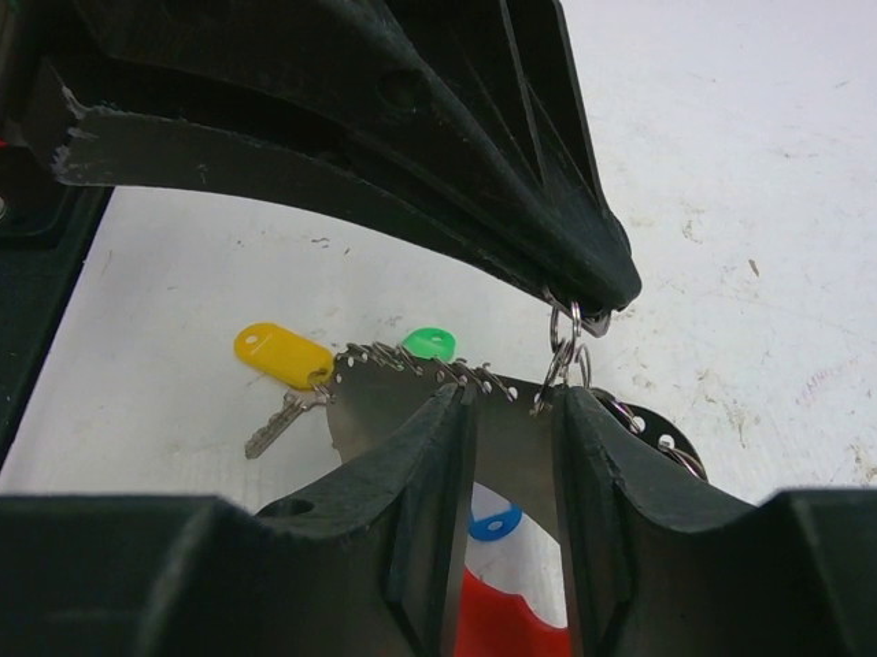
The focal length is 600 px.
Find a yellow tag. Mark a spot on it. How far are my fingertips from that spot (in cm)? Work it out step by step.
Where the fingertips would meet: pixel (512, 400), depth ~ 14.9 cm
Yellow tag: pixel (273, 349), depth ~ 25.9 cm
Forward = object depth - fingertip depth = 25.9 - 14.9 = 11.0 cm
Right of the fingertips ~ -10.7 cm
Down from the fingertips ~ -0.8 cm
Distance = sqrt(forward**2 + right**2 + down**2) = sqrt(11.0**2 + (-10.7)**2 + (-0.8)**2) = 15.4 cm
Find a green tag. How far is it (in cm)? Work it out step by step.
Location: (429, 342)
Opposite edges: (405, 339), (455, 347)
Span in the image = sqrt((455 - 405)**2 + (347 - 339)**2) = 51 px
Real span ~ 2.3 cm
Distance = focal length * real span / span in the image = 600 * 2.3 / 51 = 27.1 cm
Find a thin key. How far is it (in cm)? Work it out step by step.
Location: (300, 400)
Opposite edges: (246, 445), (316, 389)
Span in the image = sqrt((316 - 246)**2 + (445 - 389)**2) = 90 px
Real span ~ 3.5 cm
Distance = focal length * real span / span in the image = 600 * 3.5 / 90 = 23.3 cm
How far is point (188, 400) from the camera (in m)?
0.245
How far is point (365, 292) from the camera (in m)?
0.291
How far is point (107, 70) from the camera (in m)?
0.088
